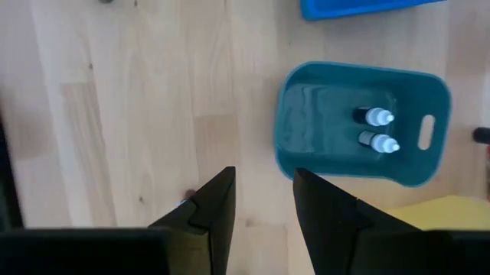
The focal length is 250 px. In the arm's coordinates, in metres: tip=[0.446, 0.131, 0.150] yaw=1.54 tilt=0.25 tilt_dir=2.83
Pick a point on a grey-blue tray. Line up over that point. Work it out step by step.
Grey-blue tray: pixel (289, 131)
Going straight down, the gripper lands at: (243, 135)
Error right in the picture ≈ 0.050 m
Error up in the picture ≈ 0.006 m
Picture right, in the arm's axes = (cos(yaw), sin(yaw)) = (cos(1.54), sin(1.54)) = (0.031, 1.000)
Picture up, in the arm's axes = (-sin(yaw), cos(yaw)) = (-1.000, 0.031)
Move = error right × picture right + error up × picture up = 0.050 × (0.031, 1.000) + 0.006 × (-1.000, 0.031) = (-0.004, 0.050) m
New position = tip + move = (0.446, 0.131) + (-0.004, 0.050) = (0.442, 0.181) m
Distance to move = √((-0.004)² + 0.050²) = 0.050 m
Already lined up (within 0.02 m)? 0.050 ≥ 0.02, so no
